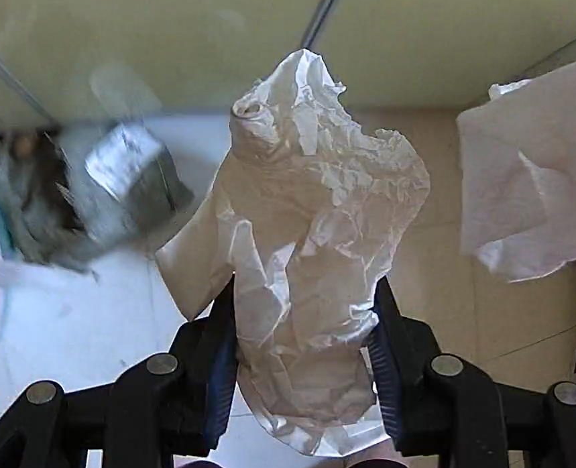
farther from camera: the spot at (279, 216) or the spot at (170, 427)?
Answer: The spot at (279, 216).
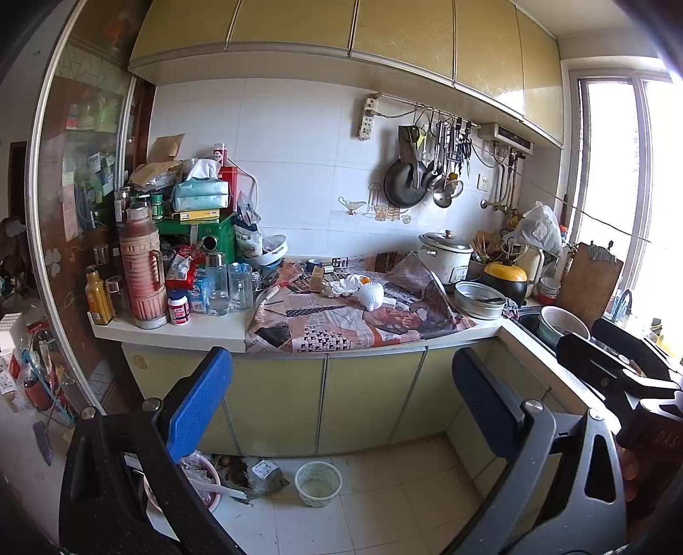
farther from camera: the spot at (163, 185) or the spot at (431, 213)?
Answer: The spot at (431, 213).
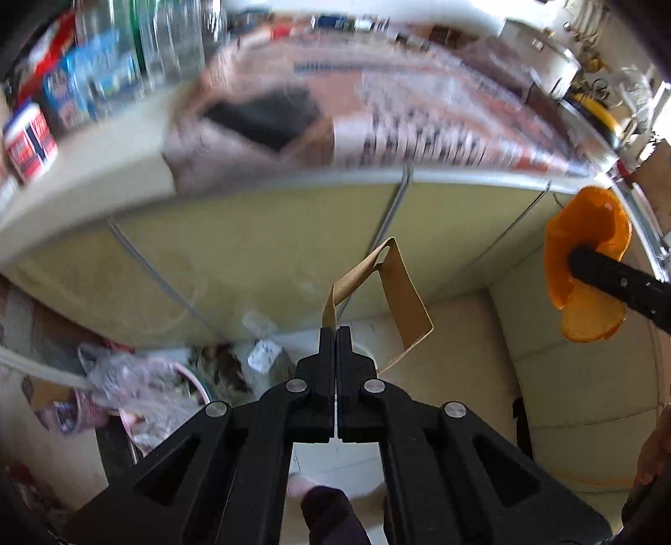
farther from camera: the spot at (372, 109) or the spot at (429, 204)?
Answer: The spot at (429, 204).
